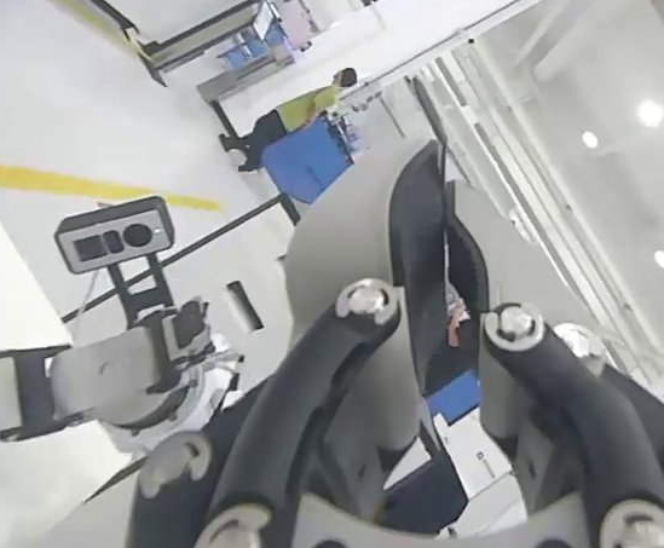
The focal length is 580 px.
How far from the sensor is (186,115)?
13.204 ft

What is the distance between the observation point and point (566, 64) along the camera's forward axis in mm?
4324

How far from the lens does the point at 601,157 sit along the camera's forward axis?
4.582 metres

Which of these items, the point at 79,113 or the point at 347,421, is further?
the point at 79,113

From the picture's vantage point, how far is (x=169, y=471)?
8.5cm

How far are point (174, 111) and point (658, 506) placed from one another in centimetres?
409.5

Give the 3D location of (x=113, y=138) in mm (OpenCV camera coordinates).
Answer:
(-1009, -647, 2731)

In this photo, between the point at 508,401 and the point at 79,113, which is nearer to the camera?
the point at 508,401

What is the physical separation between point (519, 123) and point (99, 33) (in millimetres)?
3882

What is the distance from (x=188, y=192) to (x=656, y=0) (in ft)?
10.327

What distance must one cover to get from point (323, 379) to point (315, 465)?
0.037ft

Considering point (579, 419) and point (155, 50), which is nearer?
point (579, 419)

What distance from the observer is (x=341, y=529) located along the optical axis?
0.237ft

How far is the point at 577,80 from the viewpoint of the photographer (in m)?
4.260

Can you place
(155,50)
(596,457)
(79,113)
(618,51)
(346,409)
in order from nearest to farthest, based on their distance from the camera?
(596,457) < (346,409) < (79,113) < (618,51) < (155,50)

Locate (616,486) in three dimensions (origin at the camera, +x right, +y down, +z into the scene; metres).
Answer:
(0.034, 0.026, 0.066)

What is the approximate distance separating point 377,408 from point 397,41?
328.9 cm

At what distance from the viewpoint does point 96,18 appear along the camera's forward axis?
328.6 cm

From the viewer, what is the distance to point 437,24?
2.976m

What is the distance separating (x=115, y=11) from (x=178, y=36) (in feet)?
2.404

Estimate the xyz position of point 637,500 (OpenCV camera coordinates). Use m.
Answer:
(0.036, 0.027, 0.065)

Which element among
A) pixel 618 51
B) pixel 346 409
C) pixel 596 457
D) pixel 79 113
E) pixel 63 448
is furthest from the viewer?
pixel 618 51

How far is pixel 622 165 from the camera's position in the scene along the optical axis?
4.317m
